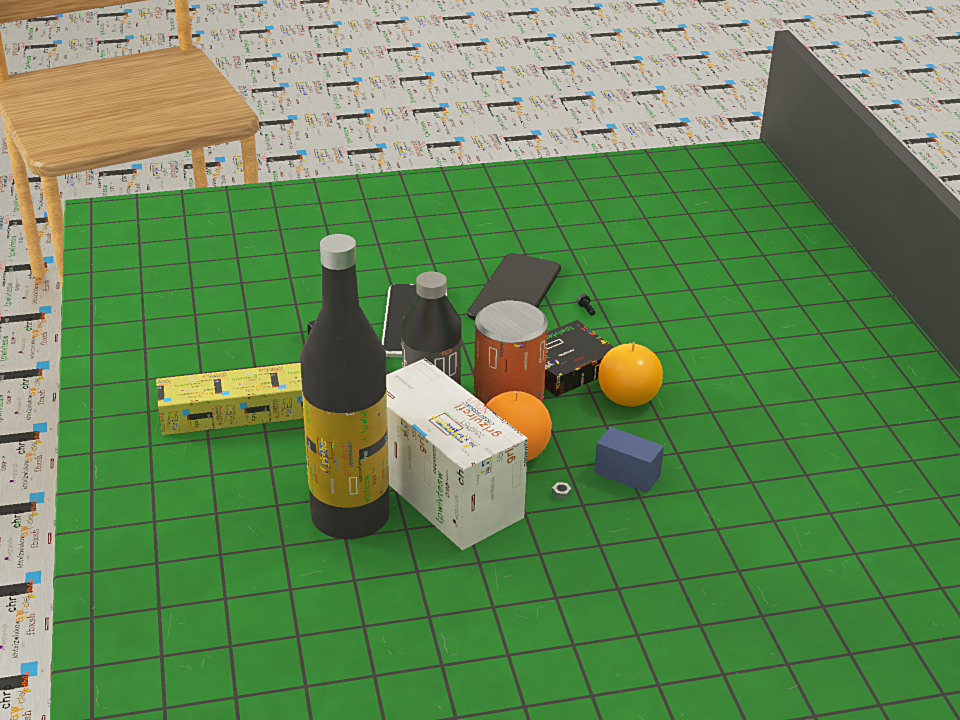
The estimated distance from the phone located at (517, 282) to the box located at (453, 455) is 0.45 m.
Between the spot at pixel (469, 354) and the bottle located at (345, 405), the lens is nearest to the bottle located at (345, 405).
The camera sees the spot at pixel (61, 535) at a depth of 1.34 m.
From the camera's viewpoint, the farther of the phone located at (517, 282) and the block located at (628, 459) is the phone.
